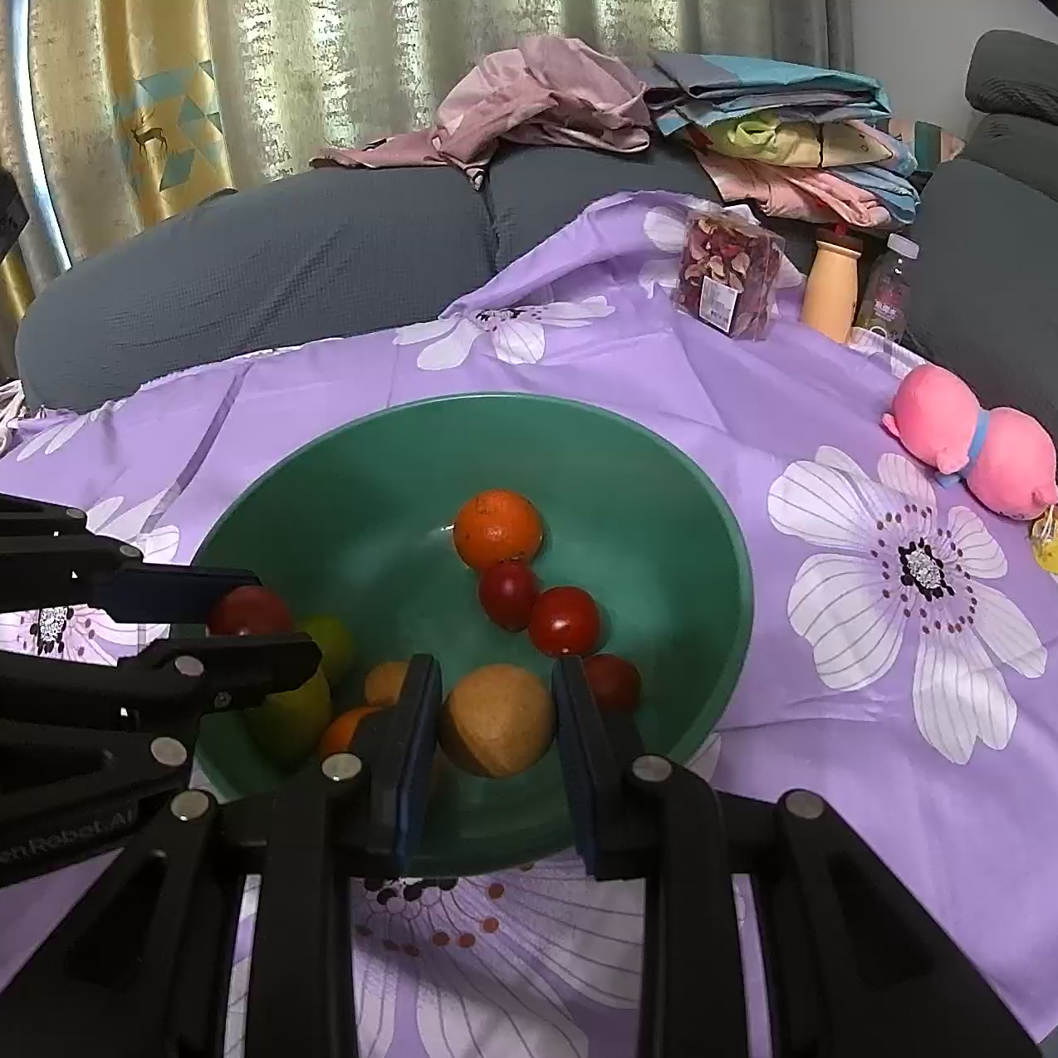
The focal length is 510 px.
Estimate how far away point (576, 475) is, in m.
0.233
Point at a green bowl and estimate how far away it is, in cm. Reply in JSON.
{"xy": [348, 526], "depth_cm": 24.7}
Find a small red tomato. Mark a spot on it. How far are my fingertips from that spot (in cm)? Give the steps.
Where the fingertips would meet: at (504, 684), depth ~ 12.9 cm
Small red tomato: at (565, 620), depth ~ 20.3 cm
Ahead = object depth - fingertip depth = 20.3 - 12.9 = 7.4 cm
Right of the fingertips ~ 2.5 cm
Down from the fingertips ~ -0.6 cm
Straight-line distance = sqrt(ahead**2 + right**2 + down**2) = sqrt(7.4**2 + 2.5**2 + (-0.6)**2) = 7.8 cm
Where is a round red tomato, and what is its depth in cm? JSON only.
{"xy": [251, 609], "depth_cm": 13.2}
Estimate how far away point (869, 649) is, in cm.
20.5
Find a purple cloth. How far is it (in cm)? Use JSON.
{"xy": [924, 680], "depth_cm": 18.8}
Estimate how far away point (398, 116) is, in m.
0.686
